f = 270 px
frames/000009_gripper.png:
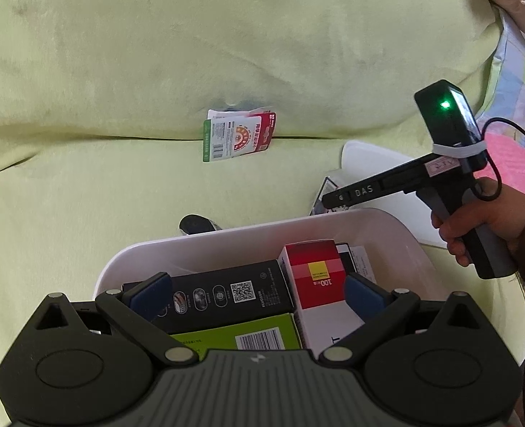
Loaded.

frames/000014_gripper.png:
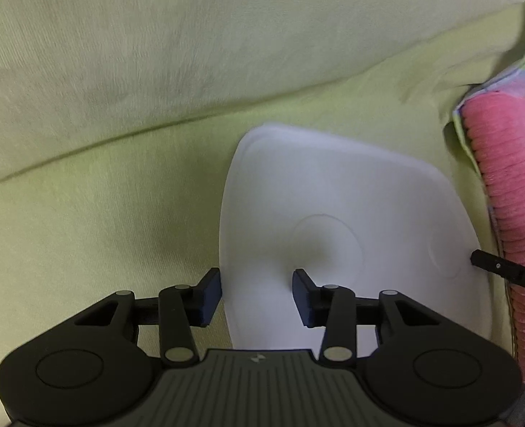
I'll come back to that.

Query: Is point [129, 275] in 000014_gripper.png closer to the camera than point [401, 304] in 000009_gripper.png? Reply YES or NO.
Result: NO
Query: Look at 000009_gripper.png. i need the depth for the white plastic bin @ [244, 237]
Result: 8.3 inches
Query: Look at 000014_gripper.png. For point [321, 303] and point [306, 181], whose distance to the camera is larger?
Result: point [306, 181]
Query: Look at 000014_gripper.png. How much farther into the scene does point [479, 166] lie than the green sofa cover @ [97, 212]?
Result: 4.4 inches
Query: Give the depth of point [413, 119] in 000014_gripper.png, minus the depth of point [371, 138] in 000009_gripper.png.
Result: -9.6 inches
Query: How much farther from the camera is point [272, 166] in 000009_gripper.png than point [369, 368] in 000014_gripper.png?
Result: 15.1 inches
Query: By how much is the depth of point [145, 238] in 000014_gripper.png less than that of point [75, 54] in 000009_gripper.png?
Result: 3.9 inches
